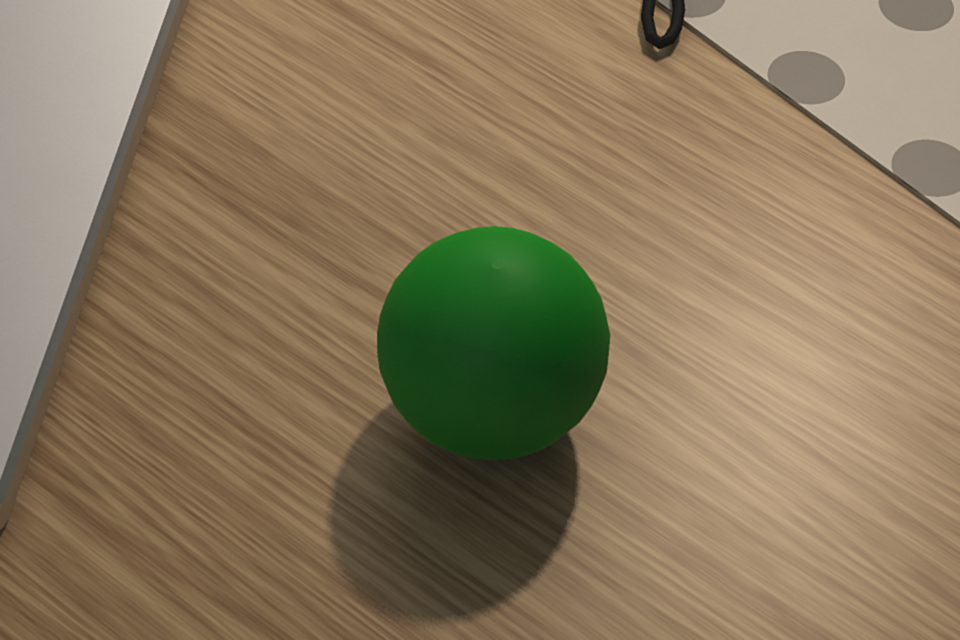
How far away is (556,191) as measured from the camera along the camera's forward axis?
0.674 meters

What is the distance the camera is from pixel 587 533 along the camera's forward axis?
599mm

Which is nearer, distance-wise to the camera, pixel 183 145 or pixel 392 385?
pixel 392 385

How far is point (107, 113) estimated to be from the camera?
671 mm

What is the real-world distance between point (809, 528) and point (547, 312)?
0.087m

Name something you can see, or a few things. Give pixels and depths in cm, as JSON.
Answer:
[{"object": "ball", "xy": [493, 343], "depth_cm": 57.2}]

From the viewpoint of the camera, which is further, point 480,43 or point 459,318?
point 480,43

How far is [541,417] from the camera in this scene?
22.86 inches

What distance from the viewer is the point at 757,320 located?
64.5 centimetres

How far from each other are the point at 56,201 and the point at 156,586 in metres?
0.119

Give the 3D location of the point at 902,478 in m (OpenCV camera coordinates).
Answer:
(0.105, 0.039, 0.613)

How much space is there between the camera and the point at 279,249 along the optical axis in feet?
2.155

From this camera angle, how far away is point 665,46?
0.709m

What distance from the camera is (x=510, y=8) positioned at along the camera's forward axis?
2.369 ft

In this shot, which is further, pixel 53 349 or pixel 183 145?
pixel 183 145

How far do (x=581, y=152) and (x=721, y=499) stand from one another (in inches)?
4.85

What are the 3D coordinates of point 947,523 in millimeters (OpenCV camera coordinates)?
(114, 50, 604)

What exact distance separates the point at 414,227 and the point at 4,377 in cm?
12.0
